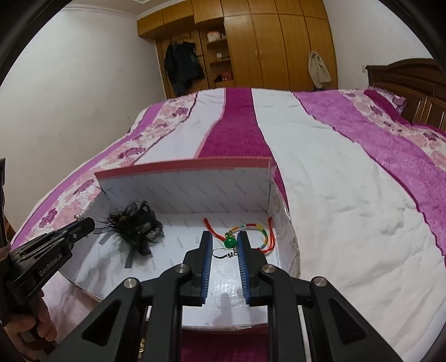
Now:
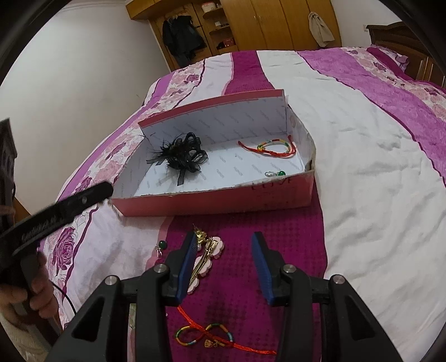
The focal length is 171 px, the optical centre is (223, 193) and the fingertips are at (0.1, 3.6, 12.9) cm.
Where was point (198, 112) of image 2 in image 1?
[157, 175]
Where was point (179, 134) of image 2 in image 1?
[135, 198]
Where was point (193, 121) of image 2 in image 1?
[152, 184]
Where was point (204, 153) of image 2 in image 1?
[160, 229]
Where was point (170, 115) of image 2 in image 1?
[127, 173]
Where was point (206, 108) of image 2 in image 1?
[166, 172]
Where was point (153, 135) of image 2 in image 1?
[110, 190]
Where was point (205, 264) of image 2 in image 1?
out of view
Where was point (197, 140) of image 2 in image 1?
[152, 214]
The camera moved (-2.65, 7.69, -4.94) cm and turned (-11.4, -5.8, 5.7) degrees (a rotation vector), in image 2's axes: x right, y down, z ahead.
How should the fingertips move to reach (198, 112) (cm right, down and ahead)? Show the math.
Match in image 1: (157, 175)
Lens distortion: too large to triangulate
Depth by eye ≈ 25.8 cm
Right of the camera ≈ -4.1 cm
Down from the camera ≈ -13.5 cm
From the fingertips = (right, down, depth) − fingertips = (-4.1, -13.5, 25.8) − (0.1, 3.6, 12.9) = (-4.2, -17.1, 12.9) cm
Between the fingers? no
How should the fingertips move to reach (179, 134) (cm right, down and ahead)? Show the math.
Match in image 1: (135, 198)
Lens distortion: too large to triangulate
Depth by eye ≈ 29.2 cm
Right of the camera ≈ -8.0 cm
Down from the camera ≈ -10.8 cm
From the fingertips = (right, down, depth) − fingertips = (-8.0, -10.8, 29.2) − (0.1, 3.6, 12.9) = (-8.1, -14.4, 16.3) cm
Between the fingers? no
